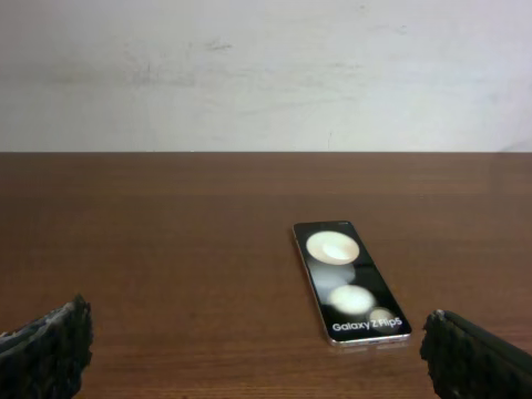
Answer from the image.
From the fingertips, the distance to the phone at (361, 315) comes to 243 mm.
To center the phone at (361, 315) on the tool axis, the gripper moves 84 mm right and 156 mm down.
